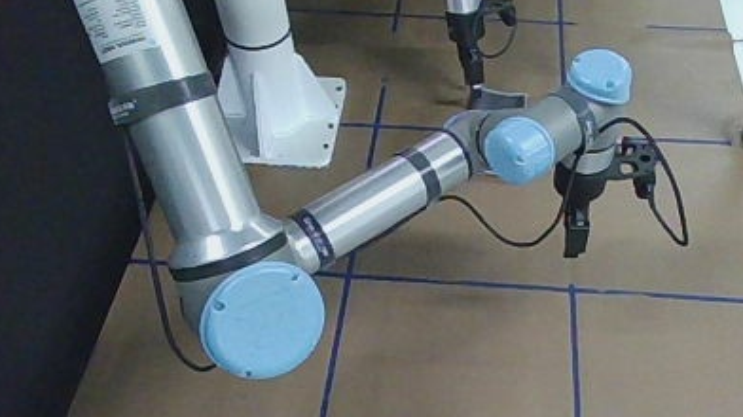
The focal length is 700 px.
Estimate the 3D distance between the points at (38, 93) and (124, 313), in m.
0.371
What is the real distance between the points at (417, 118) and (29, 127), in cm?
73.3
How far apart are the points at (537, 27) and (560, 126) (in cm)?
98.4
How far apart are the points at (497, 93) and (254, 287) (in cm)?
102.5
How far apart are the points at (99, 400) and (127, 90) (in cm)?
67.2
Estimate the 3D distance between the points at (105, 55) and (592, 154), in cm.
57.3
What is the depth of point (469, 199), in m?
1.341
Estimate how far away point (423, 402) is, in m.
1.112
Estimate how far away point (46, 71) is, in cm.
110.0
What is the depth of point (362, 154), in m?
1.437
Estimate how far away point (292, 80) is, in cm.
136.1
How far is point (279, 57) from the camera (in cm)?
130.1
